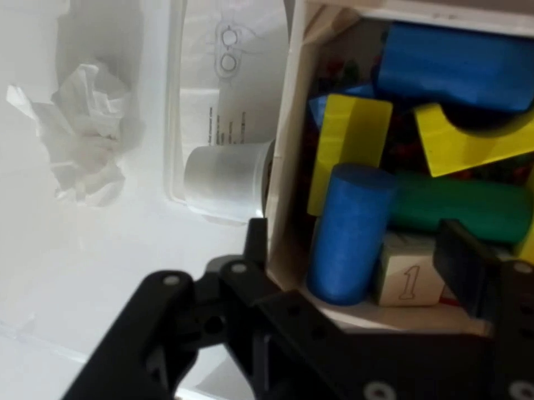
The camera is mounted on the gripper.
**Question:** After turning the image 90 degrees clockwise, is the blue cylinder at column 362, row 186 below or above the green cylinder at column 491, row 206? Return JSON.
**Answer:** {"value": "above"}

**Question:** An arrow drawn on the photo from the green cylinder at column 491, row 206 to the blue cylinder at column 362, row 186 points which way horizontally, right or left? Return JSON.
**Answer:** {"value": "left"}

